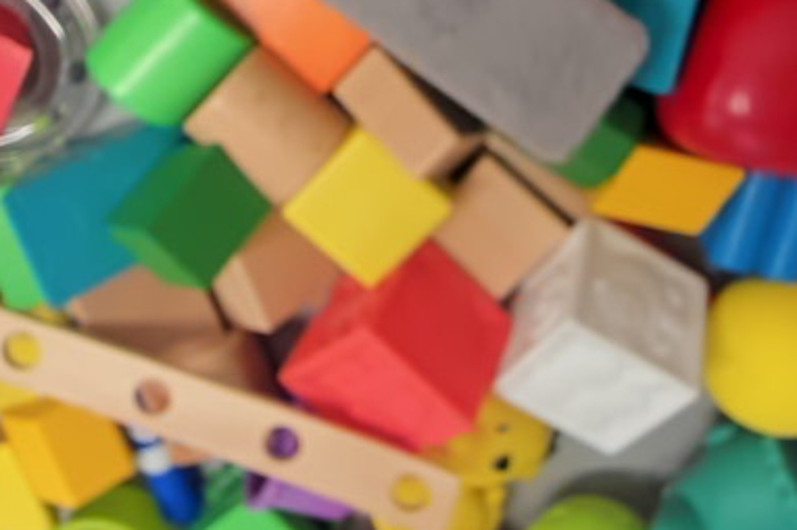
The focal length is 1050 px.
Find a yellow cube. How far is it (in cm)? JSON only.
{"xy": [366, 205], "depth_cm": 37.2}
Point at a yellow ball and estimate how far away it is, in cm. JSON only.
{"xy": [783, 355], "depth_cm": 38.7}
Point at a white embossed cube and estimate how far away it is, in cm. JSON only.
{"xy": [606, 336], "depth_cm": 35.9}
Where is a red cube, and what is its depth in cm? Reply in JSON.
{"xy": [397, 349], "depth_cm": 36.2}
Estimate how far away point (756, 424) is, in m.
0.399
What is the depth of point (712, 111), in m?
0.341
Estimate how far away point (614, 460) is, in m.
0.450
